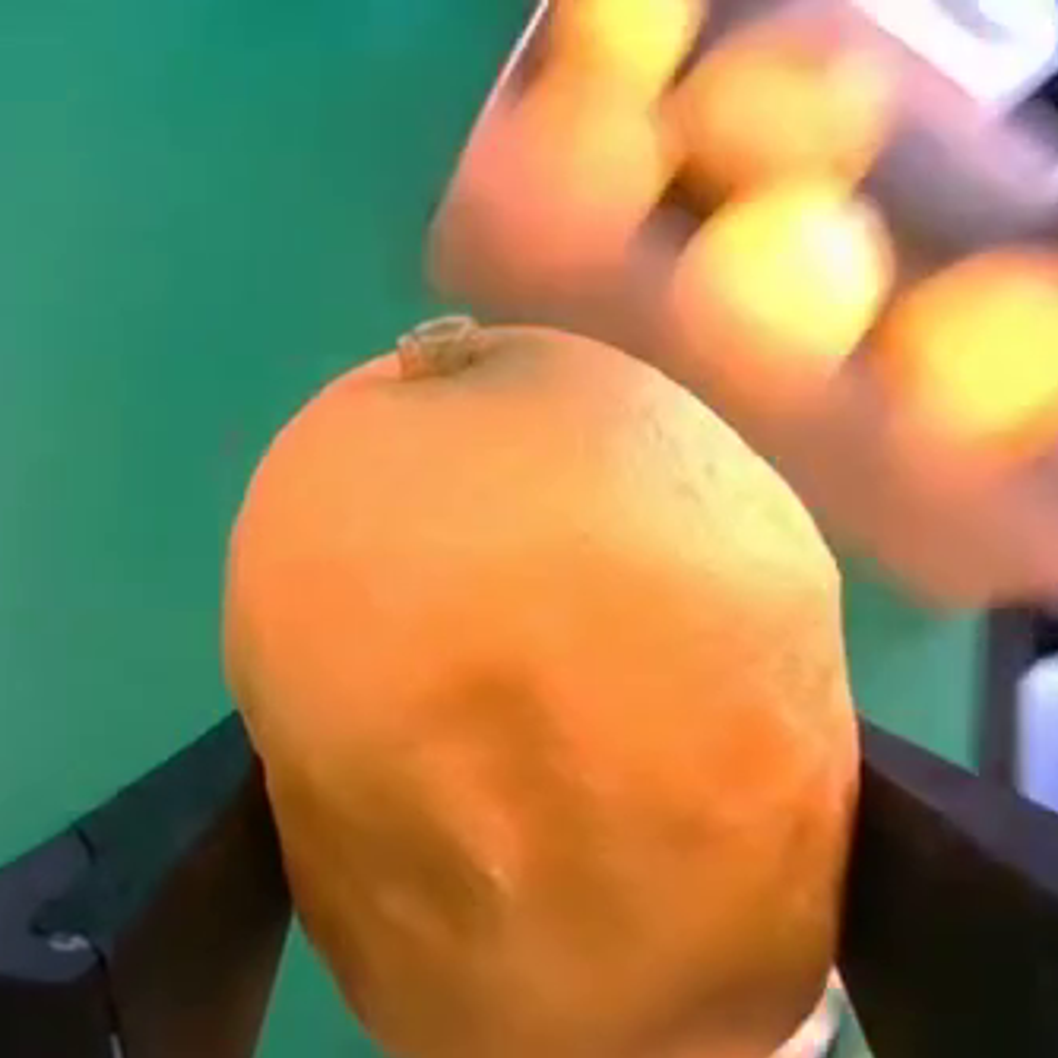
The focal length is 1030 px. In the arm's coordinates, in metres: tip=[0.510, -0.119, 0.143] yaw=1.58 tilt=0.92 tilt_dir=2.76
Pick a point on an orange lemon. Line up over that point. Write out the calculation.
Orange lemon: pixel (536, 714)
Where the gripper would land: (525, 760)
Gap right in the image: about -0.018 m
Gap up in the image: about -0.008 m, ignoring height (the point only appears above the landing spot because of the viewpoint)
Image right, in the arm's axes = (cos(yaw), sin(yaw)) = (cos(1.58), sin(1.58)) = (-0.009, 1.000)
Image up, in the arm's axes = (-sin(yaw), cos(yaw)) = (-1.000, -0.009)
Move = gap right * image right + gap up * image up = -0.018 * (-0.009, 1.000) + (-0.008) * (-1.000, -0.009) = (0.008, -0.018) m
Target = tip + move = (0.510, -0.119) + (0.008, -0.018) = (0.518, -0.137) m
Distance to move = sqrt(0.008^2 + (-0.018)^2) = 0.01970 m
Lined up before the move (within 0.02 m)? 0.01970 < 0.02, so yes
